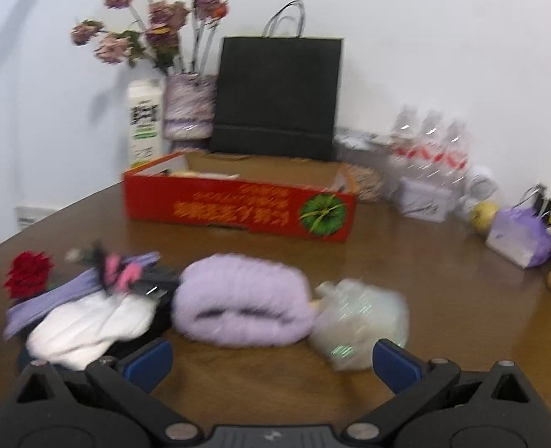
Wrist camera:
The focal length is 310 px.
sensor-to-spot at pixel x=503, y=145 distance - 23.3 inches.
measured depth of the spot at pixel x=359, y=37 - 23.4 inches.
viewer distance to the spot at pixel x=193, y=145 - 25.3 inches.
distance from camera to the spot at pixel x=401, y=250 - 16.0 inches.
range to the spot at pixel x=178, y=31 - 19.7 inches.
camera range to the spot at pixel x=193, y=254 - 13.6 inches.
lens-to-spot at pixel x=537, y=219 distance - 16.8 inches.
